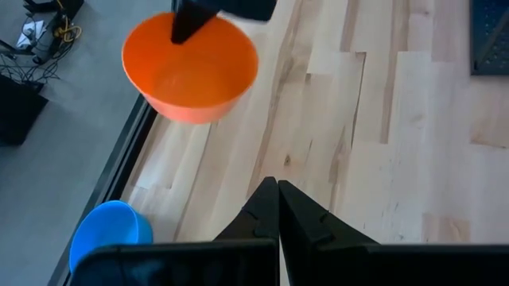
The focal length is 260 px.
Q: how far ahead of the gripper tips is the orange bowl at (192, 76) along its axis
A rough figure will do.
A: 19 cm.
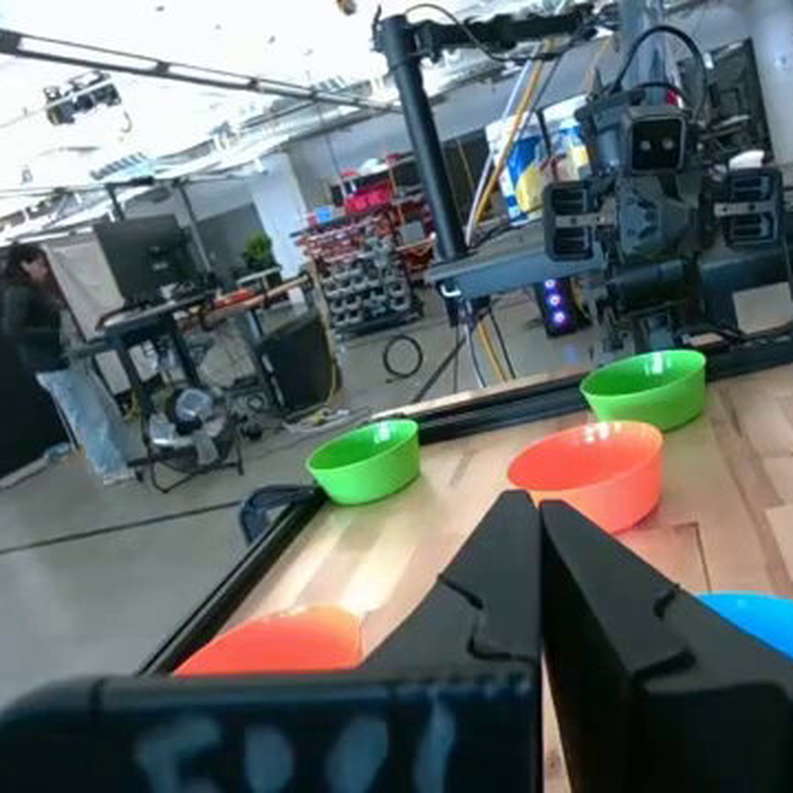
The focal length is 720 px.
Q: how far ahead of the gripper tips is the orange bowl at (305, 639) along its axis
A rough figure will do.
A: 20 cm.
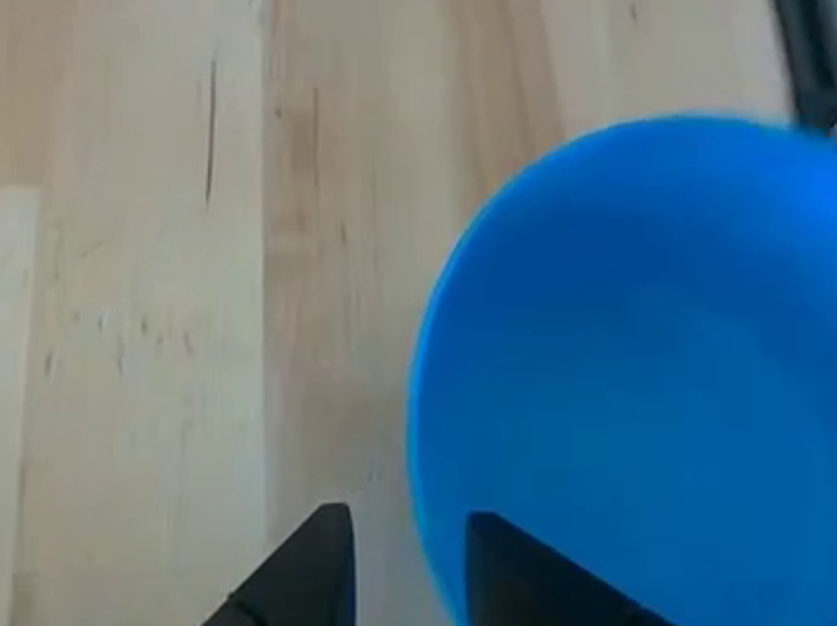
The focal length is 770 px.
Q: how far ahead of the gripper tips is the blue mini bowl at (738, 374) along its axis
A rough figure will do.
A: 6 cm.
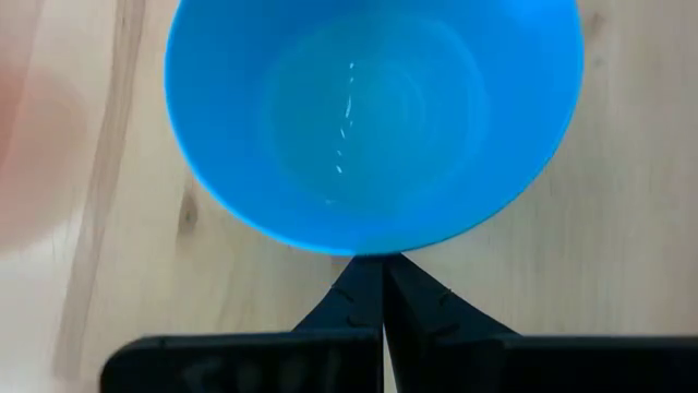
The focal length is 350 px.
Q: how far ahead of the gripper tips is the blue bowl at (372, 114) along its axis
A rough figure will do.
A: 5 cm.
